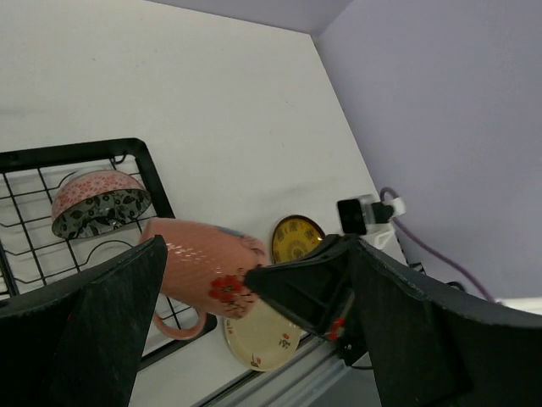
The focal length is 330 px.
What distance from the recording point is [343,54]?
931 millimetres

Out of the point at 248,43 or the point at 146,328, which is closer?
the point at 146,328

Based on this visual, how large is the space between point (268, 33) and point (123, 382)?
34.74 inches

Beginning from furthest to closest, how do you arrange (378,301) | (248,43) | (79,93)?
(248,43), (79,93), (378,301)

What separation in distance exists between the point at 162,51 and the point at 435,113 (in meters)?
0.621

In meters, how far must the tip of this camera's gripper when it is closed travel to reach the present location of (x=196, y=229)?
0.154

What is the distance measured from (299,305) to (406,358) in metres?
0.216

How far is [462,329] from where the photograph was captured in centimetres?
6.2

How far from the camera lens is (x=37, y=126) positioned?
1.505 ft

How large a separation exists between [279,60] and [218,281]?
2.281ft

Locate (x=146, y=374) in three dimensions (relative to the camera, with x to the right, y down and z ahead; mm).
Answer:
(-164, 224, 438)

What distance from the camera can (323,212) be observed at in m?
0.737

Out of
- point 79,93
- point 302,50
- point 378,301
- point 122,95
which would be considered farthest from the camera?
point 302,50

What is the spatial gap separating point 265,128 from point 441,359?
679mm

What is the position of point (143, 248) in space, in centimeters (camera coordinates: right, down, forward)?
(-4.9, 1.7, 12.7)

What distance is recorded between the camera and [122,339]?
0.107 m

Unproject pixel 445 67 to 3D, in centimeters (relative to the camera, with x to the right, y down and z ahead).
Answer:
(39.7, -31.3, 74.3)

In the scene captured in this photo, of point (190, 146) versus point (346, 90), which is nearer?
point (190, 146)

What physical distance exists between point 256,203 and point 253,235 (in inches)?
2.50

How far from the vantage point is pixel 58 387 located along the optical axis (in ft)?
0.249

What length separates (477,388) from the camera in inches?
2.42

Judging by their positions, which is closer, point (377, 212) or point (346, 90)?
point (377, 212)

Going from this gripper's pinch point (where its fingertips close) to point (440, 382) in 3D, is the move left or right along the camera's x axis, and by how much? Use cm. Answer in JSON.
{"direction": "right", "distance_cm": 4.3}

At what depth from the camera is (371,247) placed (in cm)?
12.9

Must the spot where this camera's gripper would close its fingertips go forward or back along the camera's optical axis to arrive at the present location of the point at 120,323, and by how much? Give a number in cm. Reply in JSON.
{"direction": "back", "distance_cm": 4.4}

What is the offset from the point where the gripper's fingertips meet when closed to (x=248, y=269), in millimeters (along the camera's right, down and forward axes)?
(-13, 37, 140)

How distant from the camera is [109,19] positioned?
58.2 cm
